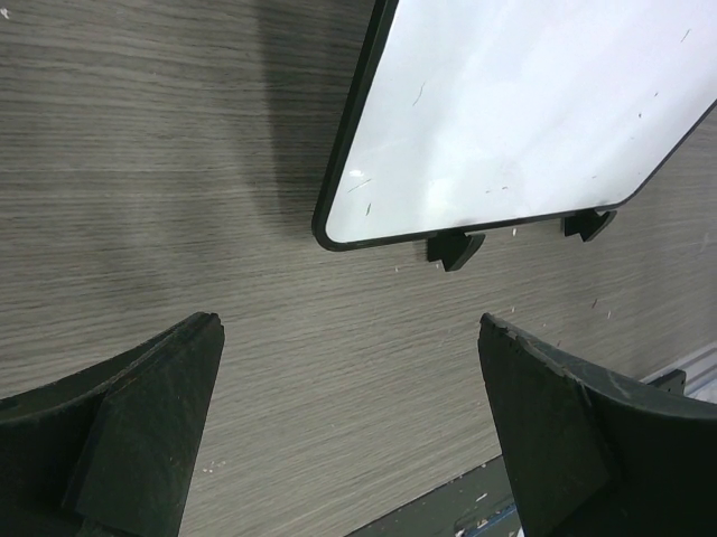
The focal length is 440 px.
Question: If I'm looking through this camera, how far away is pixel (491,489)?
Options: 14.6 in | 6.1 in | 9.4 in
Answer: 14.6 in

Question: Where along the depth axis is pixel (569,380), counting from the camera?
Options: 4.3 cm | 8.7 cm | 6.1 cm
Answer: 8.7 cm

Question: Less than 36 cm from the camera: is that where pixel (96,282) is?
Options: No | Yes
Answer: Yes

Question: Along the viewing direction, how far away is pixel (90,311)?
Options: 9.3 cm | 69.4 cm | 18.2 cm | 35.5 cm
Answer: 18.2 cm

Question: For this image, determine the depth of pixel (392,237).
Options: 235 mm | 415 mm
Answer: 235 mm

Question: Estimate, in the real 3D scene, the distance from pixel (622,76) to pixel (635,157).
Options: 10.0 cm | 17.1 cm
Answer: 10.0 cm

